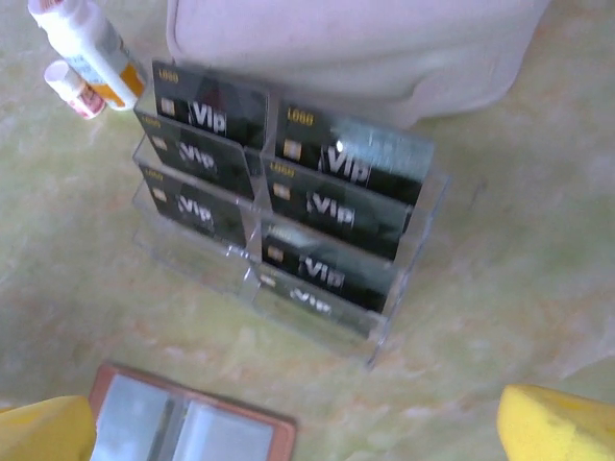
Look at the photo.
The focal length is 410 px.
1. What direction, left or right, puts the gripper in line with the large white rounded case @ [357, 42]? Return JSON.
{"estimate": "right"}
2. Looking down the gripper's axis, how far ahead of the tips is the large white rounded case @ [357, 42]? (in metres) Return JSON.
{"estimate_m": 0.21}
